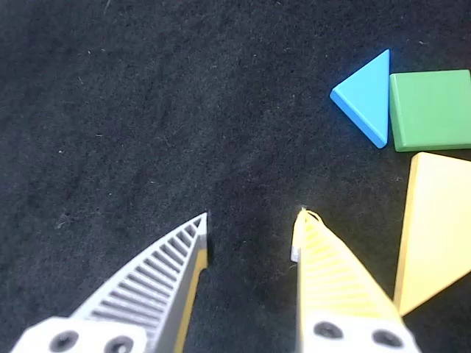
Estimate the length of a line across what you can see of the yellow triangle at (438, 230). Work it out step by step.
Physical span ≈ 5.8 cm
Edge pixels: (430, 298), (448, 156)
Span in pixels = √((448 - 430)² + (298 - 156)²) = 143 px
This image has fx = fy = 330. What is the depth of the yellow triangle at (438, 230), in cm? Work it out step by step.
Distance = focal length · physical span / span in pixels = 330 · 5.8 / 143 = 13.4 cm
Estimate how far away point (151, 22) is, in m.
0.173
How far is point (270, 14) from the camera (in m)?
0.170
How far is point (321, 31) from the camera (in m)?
0.167
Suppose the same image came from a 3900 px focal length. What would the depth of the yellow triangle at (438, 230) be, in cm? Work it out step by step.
Distance = focal length · physical span / span in pixels = 3900 · 5.8 / 143 = 158.2 cm
